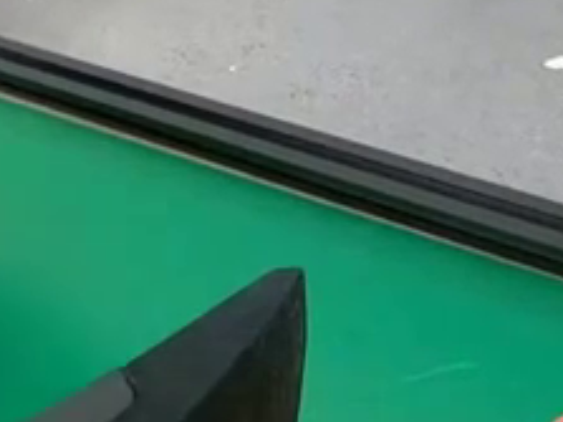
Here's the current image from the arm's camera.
I want to know how far the spot at <157, 185> is from the camera. Use mm. Tell me briefly.
=> 374mm or so.
In this picture, how far from the camera is the spot at <140, 160> in mm? Tell me briefly.
=> Looks like 387mm.
Which object has the greater depth, the spot at <150, 26> or the spot at <231, 140>? Tell me briefly.
=> Farther: the spot at <150, 26>
Estimate depth: the spot at <13, 228>. Use mm. Tell me briefly.
=> 377mm.
what's the real distance the spot at <140, 160> to the spot at <66, 1>
Use mm. Tell me briefly.
=> Just about 1684mm.
The spot at <66, 1> vs the spot at <77, 178>: is the first one farther from the camera? True or false?
=> True.
